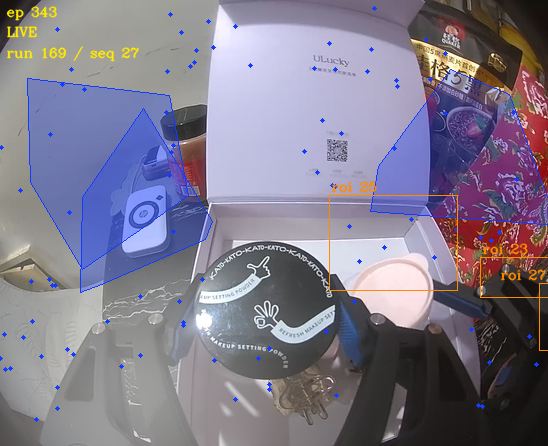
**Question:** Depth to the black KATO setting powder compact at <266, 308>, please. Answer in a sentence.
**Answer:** The camera is 3.3 in from the black KATO setting powder compact at <266, 308>.

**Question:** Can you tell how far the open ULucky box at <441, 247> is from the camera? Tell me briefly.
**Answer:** Roughly 5.9 in.

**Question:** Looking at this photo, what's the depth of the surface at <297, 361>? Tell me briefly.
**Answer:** Roughly 2.8 in from the viewpoint.

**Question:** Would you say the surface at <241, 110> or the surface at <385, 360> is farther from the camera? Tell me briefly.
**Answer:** Looks like the surface at <241, 110>.

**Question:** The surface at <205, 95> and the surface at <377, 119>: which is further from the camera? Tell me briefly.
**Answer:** The surface at <205, 95>, I'd say.

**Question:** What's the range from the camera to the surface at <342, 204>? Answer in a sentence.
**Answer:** I'd estimate 7.1 in.

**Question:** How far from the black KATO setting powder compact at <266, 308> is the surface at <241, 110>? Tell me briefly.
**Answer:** Roughly 6.0 in.

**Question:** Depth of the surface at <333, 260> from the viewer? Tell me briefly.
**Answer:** Somewhere near 8.0 in.

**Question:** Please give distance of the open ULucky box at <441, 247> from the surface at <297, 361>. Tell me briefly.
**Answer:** Around 6.9 in.

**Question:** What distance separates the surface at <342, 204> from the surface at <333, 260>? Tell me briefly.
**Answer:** About 2.3 in.

